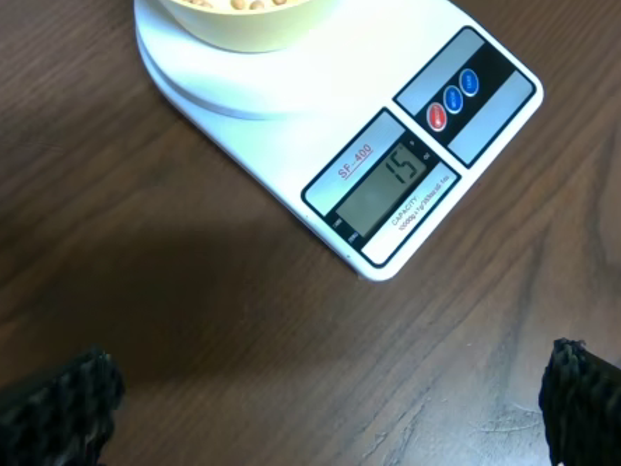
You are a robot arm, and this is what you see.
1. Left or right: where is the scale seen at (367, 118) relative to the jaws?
right
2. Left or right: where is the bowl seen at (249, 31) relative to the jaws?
left
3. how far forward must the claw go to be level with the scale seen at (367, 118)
16.6cm
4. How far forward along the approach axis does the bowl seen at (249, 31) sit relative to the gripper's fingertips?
15.5cm
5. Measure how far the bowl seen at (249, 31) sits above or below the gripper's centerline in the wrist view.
5.6cm up
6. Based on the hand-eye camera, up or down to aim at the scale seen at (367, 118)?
up
